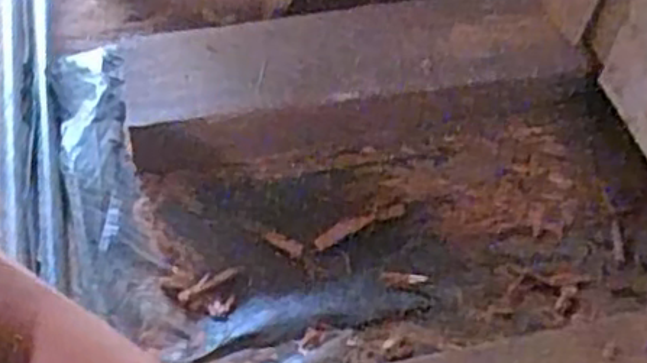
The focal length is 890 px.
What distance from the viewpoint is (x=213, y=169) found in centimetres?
74.7

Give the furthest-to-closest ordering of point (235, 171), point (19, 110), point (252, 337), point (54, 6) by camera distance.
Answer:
point (54, 6), point (19, 110), point (235, 171), point (252, 337)

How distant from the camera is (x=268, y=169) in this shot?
753 mm

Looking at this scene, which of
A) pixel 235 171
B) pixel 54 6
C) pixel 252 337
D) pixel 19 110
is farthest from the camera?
pixel 54 6

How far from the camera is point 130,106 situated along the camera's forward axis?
74.9cm

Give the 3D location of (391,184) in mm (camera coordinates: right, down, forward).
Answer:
(57, 2, 757)

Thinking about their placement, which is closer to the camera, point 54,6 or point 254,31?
point 254,31

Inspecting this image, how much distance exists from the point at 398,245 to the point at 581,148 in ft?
0.592

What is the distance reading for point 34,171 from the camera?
0.780 m

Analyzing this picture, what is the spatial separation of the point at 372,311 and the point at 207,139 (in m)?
0.196

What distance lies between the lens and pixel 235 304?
2.270 ft

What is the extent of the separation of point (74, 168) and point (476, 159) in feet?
1.124

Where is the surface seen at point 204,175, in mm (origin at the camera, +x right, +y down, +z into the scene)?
(-101, -5, 748)

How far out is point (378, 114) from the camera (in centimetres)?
76.4

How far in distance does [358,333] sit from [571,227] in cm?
19.9

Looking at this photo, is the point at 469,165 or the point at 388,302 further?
the point at 469,165

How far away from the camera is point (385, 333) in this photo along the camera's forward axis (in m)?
0.675

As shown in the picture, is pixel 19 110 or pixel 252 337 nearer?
pixel 252 337

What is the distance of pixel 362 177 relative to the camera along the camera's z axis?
75.8cm

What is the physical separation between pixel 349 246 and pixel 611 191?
0.719ft

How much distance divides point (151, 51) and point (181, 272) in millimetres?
203

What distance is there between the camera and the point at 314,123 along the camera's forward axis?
2.448ft

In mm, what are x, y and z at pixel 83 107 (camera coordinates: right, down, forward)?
(-220, -67, 795)
